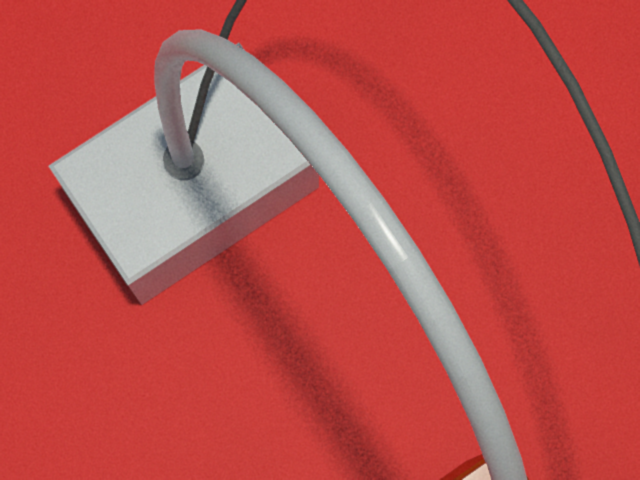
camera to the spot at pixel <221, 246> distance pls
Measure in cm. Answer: 77.4
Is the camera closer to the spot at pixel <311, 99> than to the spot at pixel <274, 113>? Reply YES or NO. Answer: NO
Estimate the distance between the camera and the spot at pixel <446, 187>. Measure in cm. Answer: 79.6
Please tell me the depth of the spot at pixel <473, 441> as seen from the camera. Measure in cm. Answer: 77.3
